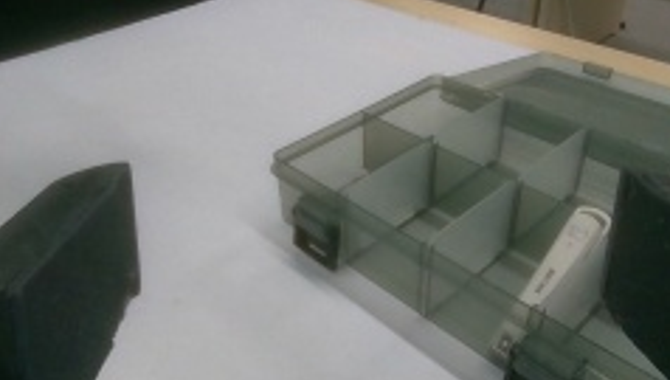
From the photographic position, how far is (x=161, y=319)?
0.873 feet

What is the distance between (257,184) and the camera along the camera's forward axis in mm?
349

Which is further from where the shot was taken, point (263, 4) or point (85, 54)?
point (263, 4)

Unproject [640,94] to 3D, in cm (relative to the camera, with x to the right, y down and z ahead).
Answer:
(20.4, -6.5, 41.3)

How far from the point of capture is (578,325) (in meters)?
0.25

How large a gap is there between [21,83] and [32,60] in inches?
1.60

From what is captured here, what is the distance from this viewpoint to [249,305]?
0.27m

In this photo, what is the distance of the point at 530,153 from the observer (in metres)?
0.34

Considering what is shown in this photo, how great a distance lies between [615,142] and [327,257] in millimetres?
151

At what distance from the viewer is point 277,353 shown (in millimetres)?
251

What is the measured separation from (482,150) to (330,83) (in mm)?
152

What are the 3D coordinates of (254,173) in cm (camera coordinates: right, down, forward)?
(-4.7, -1.0, 35.8)

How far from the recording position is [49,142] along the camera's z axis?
15.29 inches

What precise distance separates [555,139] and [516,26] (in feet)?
0.97

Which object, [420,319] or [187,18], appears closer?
[420,319]

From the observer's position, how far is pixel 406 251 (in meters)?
0.25

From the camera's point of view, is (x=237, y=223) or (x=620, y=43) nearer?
(x=237, y=223)
